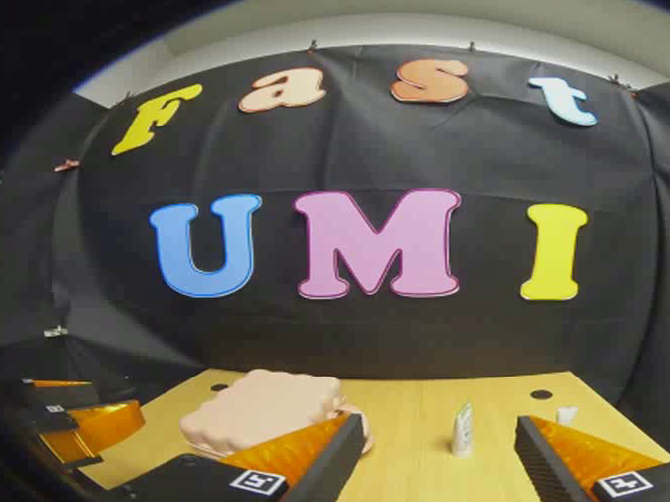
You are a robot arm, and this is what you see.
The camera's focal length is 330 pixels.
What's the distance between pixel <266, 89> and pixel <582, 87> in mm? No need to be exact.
943
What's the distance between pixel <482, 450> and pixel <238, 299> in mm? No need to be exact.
676
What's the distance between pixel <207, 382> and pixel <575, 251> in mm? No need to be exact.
1081
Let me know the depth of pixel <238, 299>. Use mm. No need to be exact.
785
